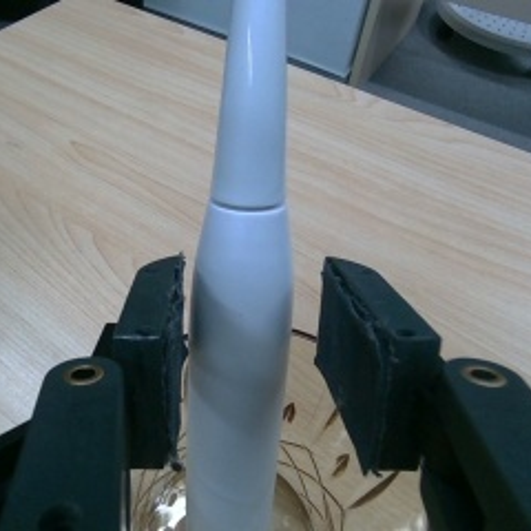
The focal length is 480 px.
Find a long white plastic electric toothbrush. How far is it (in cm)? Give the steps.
Position in the image: (242, 277)
Edge pixels: (195, 264), (290, 267)
Apparent size = √((290 − 195)² + (267 − 264)²) = 95 px
Real size ≈ 1.8 cm
Distance from the camera = focal length × real size / apparent size = 480 × 1.8 / 95 = 9.1 cm
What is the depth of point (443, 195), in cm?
31.1
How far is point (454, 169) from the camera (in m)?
0.328
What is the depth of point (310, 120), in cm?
35.5
